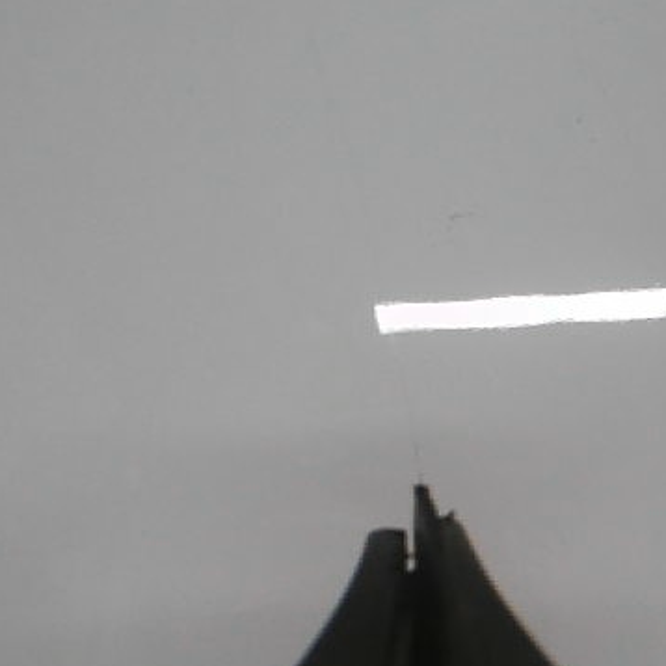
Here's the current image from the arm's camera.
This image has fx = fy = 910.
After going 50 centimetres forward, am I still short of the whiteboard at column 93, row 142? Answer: Nope
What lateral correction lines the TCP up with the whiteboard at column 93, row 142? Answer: Left 11.7 centimetres
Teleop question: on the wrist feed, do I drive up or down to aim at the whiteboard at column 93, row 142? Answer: Up
